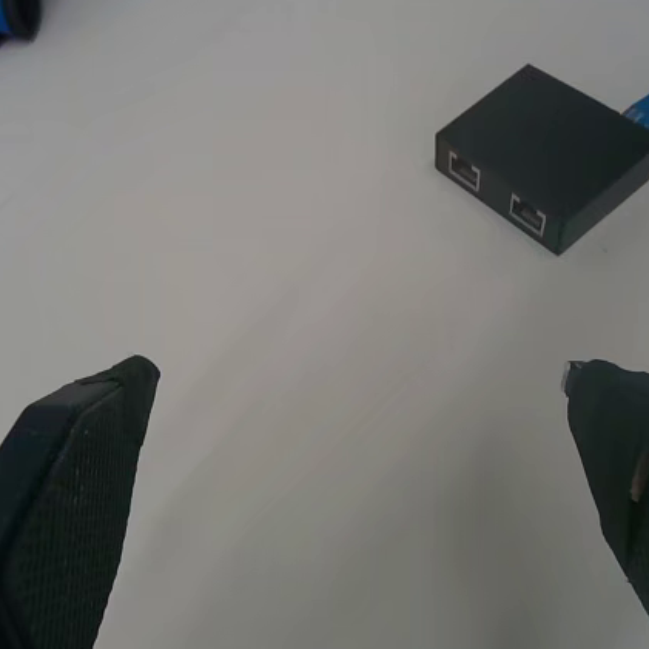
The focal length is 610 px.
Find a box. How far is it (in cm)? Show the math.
Location: (551, 158)
Opposite edges: (478, 101), (620, 204)
Apparent size = sqrt((620 - 478)^2 + (204 - 101)^2) = 175 px
Real size: about 5.9 cm
Depth = focal length * real size / apparent size = 610 * 5.9 / 175 = 20.6 cm
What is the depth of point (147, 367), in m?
0.103
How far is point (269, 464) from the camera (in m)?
0.175
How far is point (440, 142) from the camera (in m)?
0.210
